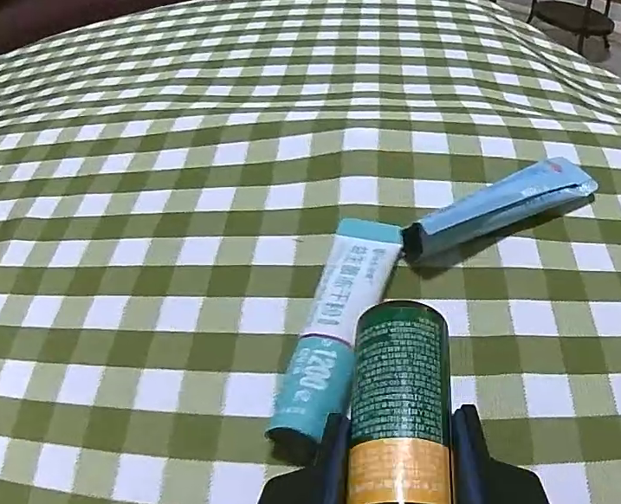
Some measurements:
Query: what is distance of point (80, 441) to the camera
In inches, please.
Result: 5.6 inches
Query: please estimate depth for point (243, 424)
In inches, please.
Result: 5.6 inches
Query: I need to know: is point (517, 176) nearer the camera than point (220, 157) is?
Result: yes
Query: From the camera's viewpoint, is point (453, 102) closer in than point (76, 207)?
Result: no
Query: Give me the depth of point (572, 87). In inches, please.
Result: 12.2 inches
